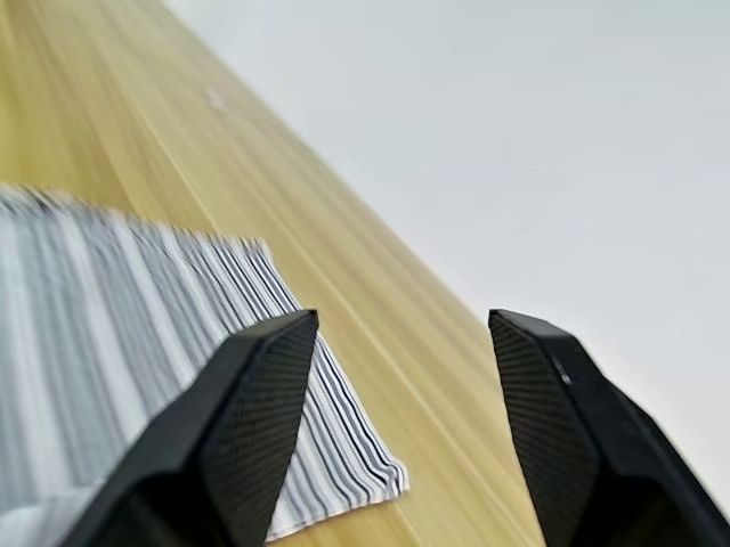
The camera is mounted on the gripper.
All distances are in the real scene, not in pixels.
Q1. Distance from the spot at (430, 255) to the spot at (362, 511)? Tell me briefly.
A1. 19.2 in

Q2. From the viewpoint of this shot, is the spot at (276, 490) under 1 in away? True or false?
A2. False.

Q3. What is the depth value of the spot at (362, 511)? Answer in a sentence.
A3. The spot at (362, 511) sits about 8.5 in away.

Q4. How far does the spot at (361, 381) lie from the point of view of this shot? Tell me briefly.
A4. Roughly 12.0 in from the viewpoint.

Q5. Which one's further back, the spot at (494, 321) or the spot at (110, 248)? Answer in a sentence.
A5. The spot at (110, 248) is further.

